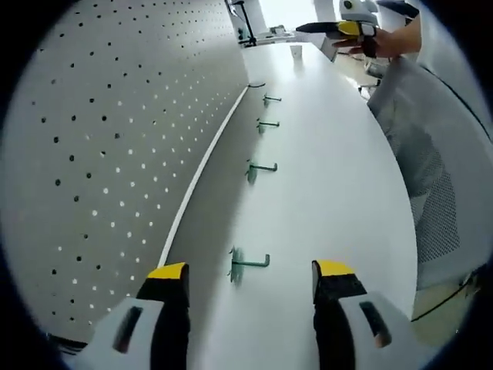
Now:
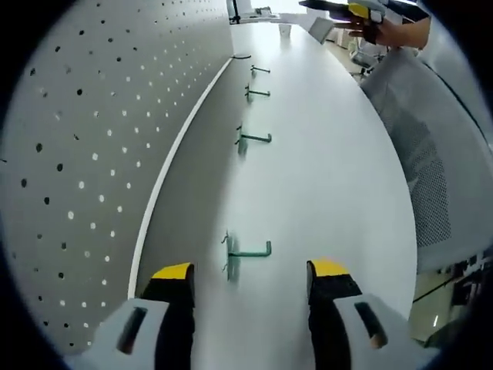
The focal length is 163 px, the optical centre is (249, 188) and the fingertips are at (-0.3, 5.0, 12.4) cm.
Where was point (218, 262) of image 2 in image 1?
[225, 271]
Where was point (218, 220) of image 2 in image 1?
[227, 238]
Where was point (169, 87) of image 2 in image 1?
[190, 125]
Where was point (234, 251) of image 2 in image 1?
[238, 261]
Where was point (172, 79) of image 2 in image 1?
[191, 118]
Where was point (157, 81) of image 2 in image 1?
[178, 121]
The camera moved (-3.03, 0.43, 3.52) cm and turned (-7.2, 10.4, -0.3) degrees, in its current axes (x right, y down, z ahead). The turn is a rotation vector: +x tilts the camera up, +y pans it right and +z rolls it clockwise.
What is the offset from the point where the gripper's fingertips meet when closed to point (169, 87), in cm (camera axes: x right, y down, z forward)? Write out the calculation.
Same point in image 1: (190, 125)
Lens distortion: too large to triangulate
Estimated depth ≈ 16.8 cm
Right of the camera ≈ -10.5 cm
Down from the camera ≈ -13.4 cm
Offset = (right, down, depth) - fingertips = (-10.5, -13.4, 16.8) - (-0.3, 5.0, 12.4) = (-10.2, -18.4, 4.4) cm
Between the fingers? no
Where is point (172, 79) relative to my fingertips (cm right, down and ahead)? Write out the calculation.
Same point in image 1: (191, 118)
Lens distortion: too large to triangulate
Estimated depth ≈ 16.7 cm
Right of the camera ≈ -10.4 cm
Down from the camera ≈ -14.7 cm
Offset = (right, down, depth) - fingertips = (-10.4, -14.7, 16.7) - (-0.3, 5.0, 12.4) = (-10.1, -19.7, 4.3) cm
Between the fingers? no
